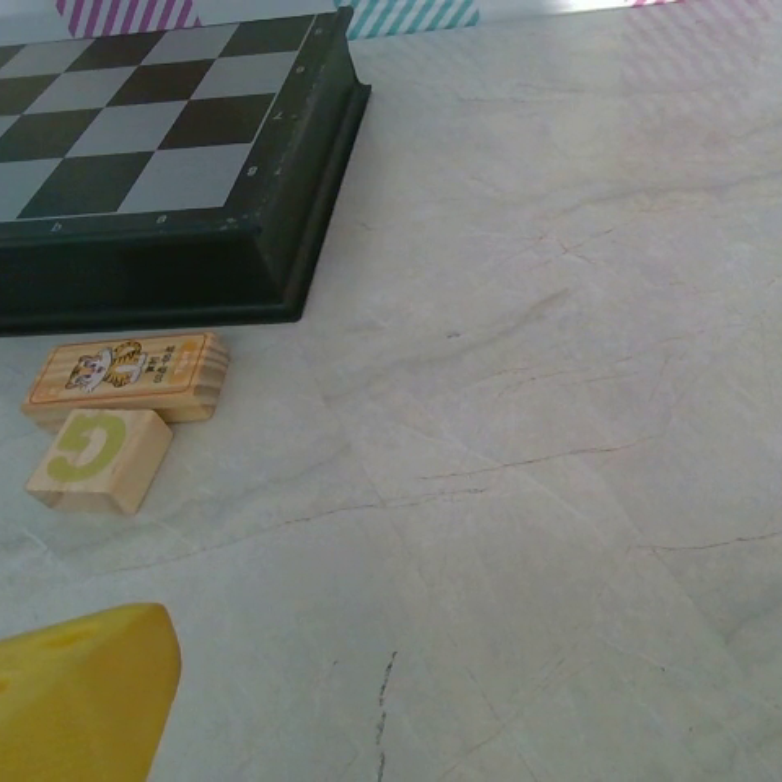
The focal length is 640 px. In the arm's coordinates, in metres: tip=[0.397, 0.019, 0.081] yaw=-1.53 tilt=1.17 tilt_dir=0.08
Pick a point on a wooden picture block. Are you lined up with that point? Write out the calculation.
Wooden picture block: at (127, 372)
Spot straight below the gripper: (519, 744)
Gap right in the image ≈ -0.126 m
Gap up in the image ≈ 0.110 m
Image right, in the arm's axes = (cos(yaw), sin(yaw)) = (cos(-1.53), sin(-1.53)) = (0.041, -0.999)
Image up, in the arm's axes = (-sin(yaw), cos(yaw)) = (0.999, 0.041)
Move = gap right · image right + gap up · image up = -0.126 · (0.041, -0.999) + 0.110 · (0.999, 0.041) = (0.105, 0.130) m
Goal = tip + move = (0.397, 0.019) + (0.105, 0.130) = (0.502, 0.149) m
Length of the move = √(0.105² + 0.130²) = 0.167 m
Lined up (within 0.02 m)? 0.167 ≥ 0.02, so no
